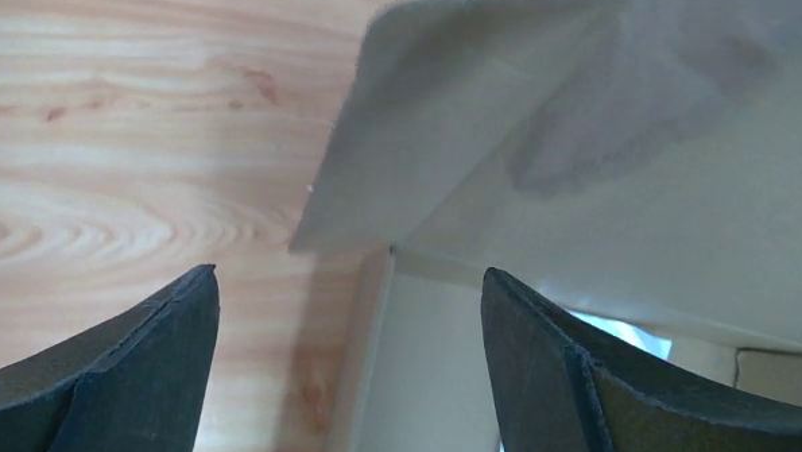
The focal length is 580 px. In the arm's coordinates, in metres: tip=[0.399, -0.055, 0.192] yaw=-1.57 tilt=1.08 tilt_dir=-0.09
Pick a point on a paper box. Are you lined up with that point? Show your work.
Paper box: at (735, 243)
Where the gripper would land if it went straight down: (290, 300)
Error right in the image ≈ 0.173 m
Error up in the image ≈ 0.023 m
Image right, in the arm's axes = (cos(yaw), sin(yaw)) = (cos(-1.57), sin(-1.57)) = (0.001, -1.000)
Image up, in the arm's axes = (-sin(yaw), cos(yaw)) = (1.000, 0.001)
Move = error right × image right + error up × image up = 0.173 × (0.001, -1.000) + 0.023 × (1.000, 0.001) = (0.023, -0.173) m
Target = tip + move = (0.399, -0.055) + (0.023, -0.173) = (0.422, -0.228) m
Distance to move = √(0.023² + (-0.173)²) = 0.175 m
Lined up (within 0.02 m)? 0.175 ≥ 0.02, so no
